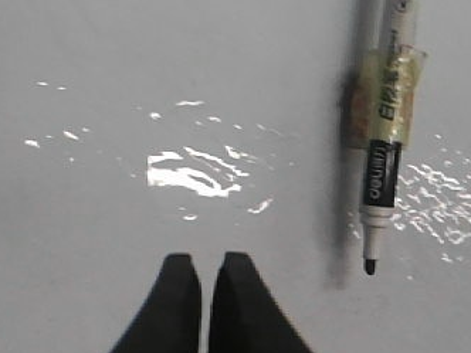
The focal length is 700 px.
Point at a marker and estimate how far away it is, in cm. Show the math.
Position in the image: (397, 55)
Edges: (371, 111), (410, 117)
Size in the image = √((410 − 371)² + (117 − 111)²) = 39 px
Actual size ≈ 1.7 cm
Distance from the camera = focal length × actual size ÷ size in the image = 700 × 1.7 ÷ 39 = 30.5 cm
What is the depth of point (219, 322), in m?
0.10
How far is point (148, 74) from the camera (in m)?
0.28
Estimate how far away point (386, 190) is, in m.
0.29
